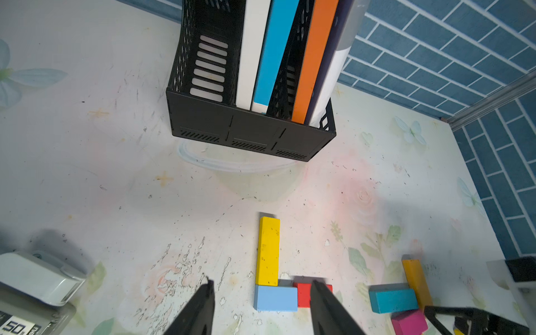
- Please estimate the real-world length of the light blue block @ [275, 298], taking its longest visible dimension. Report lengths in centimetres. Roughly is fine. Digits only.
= 6
